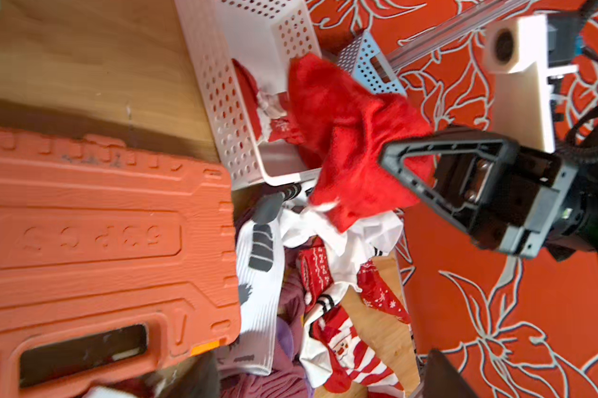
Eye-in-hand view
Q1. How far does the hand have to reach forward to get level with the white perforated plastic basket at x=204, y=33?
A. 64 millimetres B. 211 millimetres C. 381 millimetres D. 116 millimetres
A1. C.

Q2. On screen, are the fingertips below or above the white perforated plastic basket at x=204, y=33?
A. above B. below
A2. B.

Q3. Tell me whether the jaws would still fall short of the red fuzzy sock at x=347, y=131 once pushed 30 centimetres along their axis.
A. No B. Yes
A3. A.

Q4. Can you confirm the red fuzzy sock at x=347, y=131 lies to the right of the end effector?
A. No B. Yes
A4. B.

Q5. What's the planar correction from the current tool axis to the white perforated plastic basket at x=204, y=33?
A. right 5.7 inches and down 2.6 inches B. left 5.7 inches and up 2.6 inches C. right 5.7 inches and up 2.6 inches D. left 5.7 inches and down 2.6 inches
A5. B.

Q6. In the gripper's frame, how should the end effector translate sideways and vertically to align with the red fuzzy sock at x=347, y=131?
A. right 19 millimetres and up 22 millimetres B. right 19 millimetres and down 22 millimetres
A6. A.

